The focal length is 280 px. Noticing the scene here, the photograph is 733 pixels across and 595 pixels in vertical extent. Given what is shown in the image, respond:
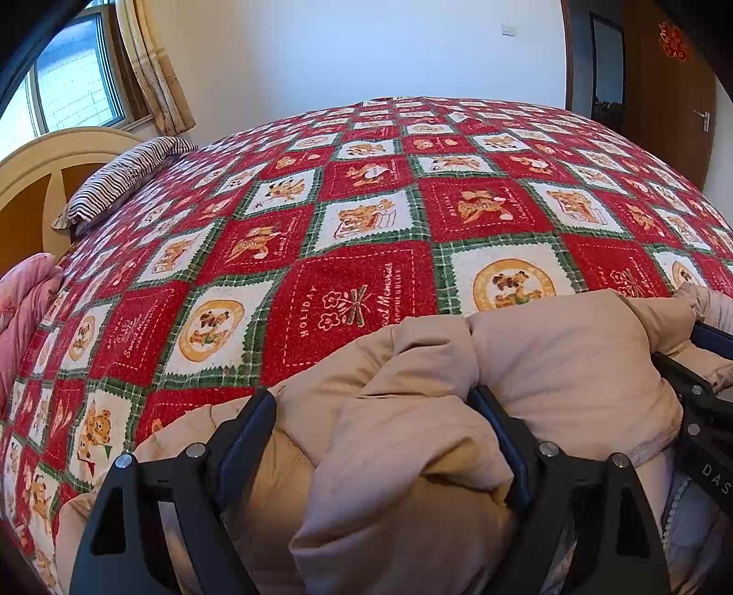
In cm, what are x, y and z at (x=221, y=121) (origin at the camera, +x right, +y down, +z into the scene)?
(-94.6, -123.9, 130.5)

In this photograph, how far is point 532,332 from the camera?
9.9 centimetres

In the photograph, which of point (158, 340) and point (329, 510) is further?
point (158, 340)

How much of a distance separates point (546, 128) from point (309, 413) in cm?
64.6

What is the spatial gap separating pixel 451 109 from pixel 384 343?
0.70 meters

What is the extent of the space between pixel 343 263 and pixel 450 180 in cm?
14.2

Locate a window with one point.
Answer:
(68,86)

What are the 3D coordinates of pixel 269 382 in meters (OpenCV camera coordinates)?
(-0.051, 0.034, 0.134)

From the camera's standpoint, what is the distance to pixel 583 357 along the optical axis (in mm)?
85

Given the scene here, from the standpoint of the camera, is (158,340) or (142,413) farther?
(158,340)

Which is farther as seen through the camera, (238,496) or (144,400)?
(144,400)

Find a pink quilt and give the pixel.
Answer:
(23,292)

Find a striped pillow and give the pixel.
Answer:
(123, 179)

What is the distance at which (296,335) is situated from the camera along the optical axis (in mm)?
149

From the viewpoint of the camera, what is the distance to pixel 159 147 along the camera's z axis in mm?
705

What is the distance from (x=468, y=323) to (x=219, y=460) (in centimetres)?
10.2

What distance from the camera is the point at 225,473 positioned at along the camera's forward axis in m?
0.06

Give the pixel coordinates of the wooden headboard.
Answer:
[41,184]

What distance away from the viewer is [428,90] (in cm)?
127.6

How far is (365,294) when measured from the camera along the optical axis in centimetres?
15.6

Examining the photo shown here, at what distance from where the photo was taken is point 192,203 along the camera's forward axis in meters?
0.33
